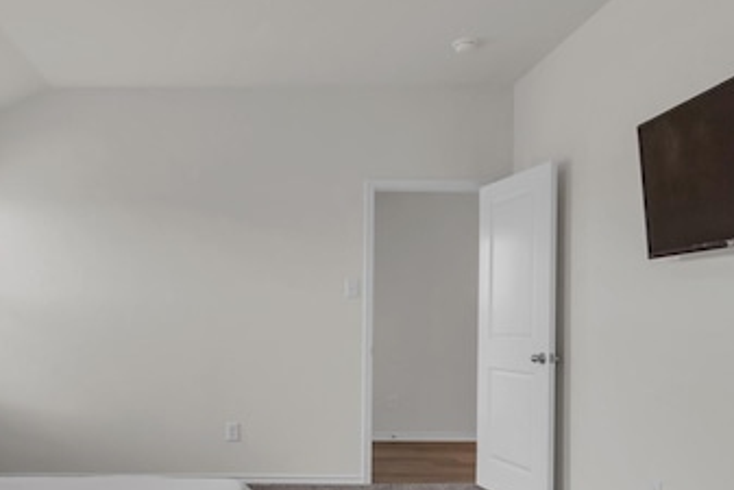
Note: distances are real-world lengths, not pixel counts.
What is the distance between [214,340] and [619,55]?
2696mm

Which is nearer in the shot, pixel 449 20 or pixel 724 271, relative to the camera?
pixel 724 271

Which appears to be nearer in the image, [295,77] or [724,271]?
[724,271]

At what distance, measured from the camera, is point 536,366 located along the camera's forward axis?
382 centimetres

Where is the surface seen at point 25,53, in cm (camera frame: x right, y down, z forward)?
(-197, -111, 355)

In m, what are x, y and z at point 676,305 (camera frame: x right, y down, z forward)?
(1.22, 0.27, 2.95)

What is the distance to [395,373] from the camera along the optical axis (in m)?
6.14

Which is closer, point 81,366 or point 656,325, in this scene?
point 656,325

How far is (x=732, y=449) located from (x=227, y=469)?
276 centimetres

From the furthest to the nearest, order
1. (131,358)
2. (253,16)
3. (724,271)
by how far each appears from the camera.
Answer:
(131,358) → (253,16) → (724,271)

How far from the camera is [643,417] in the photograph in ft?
10.2

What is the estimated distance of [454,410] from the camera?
6.18 m

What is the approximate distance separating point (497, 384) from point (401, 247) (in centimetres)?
234

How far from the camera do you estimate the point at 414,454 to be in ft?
17.7

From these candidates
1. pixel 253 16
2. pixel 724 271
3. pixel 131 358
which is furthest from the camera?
pixel 131 358

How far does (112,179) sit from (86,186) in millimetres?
178

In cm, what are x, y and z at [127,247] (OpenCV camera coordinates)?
(-158, 1, 407)

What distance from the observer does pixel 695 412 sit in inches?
110

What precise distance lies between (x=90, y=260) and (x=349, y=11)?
2.19 m

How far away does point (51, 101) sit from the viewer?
408cm

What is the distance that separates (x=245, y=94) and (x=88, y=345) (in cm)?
196

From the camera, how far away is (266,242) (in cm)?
426

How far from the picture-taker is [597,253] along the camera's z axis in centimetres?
355
